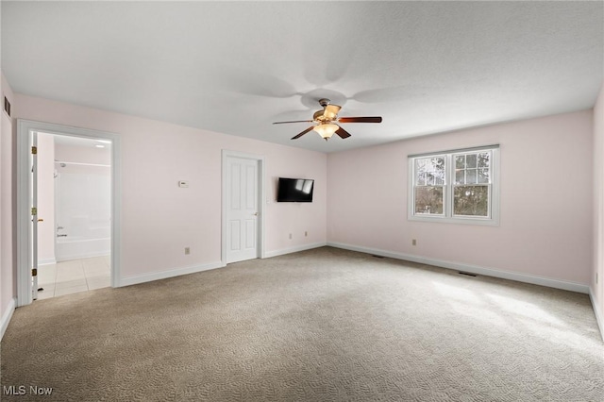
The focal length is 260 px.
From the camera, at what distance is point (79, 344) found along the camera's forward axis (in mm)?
2320

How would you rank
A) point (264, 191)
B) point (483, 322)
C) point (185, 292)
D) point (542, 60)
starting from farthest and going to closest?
1. point (264, 191)
2. point (185, 292)
3. point (483, 322)
4. point (542, 60)

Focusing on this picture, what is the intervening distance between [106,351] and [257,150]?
13.5 ft

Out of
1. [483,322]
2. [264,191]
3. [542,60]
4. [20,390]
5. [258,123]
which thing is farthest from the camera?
[264,191]

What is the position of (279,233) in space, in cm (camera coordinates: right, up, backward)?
(-51, -74, -603)

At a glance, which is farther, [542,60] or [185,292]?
[185,292]

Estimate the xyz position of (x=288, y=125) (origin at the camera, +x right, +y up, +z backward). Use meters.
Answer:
(-0.23, 1.26, -4.38)

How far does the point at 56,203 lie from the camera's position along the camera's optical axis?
571cm

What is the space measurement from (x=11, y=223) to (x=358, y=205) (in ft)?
18.9

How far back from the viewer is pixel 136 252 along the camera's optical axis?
157 inches

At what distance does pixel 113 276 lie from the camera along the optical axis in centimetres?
381

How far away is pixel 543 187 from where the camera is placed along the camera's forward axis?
3.91 m

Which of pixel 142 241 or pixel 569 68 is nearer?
pixel 569 68

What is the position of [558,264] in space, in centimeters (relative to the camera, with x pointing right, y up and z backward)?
(368, -92, -379)

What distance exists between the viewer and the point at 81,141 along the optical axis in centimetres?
546

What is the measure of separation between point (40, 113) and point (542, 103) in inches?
247

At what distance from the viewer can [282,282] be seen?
13.3 feet

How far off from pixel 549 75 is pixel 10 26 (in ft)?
15.1

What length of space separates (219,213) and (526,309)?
4692mm

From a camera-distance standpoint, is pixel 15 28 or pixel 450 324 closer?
pixel 15 28

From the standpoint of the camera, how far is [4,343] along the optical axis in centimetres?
231

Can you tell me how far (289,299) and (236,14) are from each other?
301 centimetres

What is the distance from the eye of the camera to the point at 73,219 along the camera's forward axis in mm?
5844
